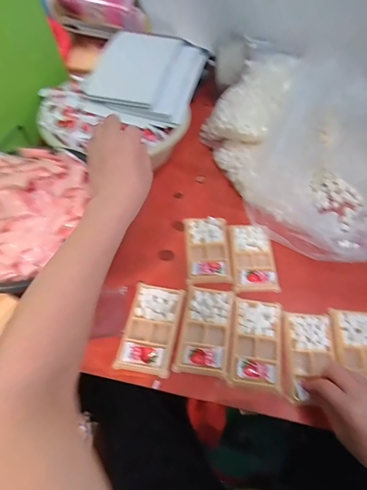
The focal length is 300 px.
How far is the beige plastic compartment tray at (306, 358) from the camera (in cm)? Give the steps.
Edge pixels: (301, 313), (305, 404)
Real span ≈ 13.8 cm
Span in pixels = √((305 - 301)² + (404 - 313)²) = 91 px
Distance from the camera = focal length × real span / span in pixels = 300 × 13.8 / 91 = 45.5 cm
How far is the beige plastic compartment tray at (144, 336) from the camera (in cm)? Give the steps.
Edge pixels: (157, 287), (140, 373)
Real span ≈ 13.7 cm
Span in pixels = √((157 - 140)² + (373 - 287)²) = 88 px
Distance from the camera = focal length × real span / span in pixels = 300 × 13.7 / 88 = 46.7 cm
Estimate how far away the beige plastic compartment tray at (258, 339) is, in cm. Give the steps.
Edge pixels: (262, 302), (253, 387)
Real span ≈ 13.2 cm
Span in pixels = √((262 - 253)² + (387 - 302)²) = 85 px
Distance from the camera = focal length × real span / span in pixels = 300 × 13.2 / 85 = 46.6 cm
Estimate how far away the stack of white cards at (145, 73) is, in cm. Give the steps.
Edge pixels: (100, 55), (193, 95)
Real span ≈ 21.7 cm
Span in pixels = √((193 - 100)² + (95 - 55)²) = 101 px
Distance from the camera = focal length × real span / span in pixels = 300 × 21.7 / 101 = 64.5 cm
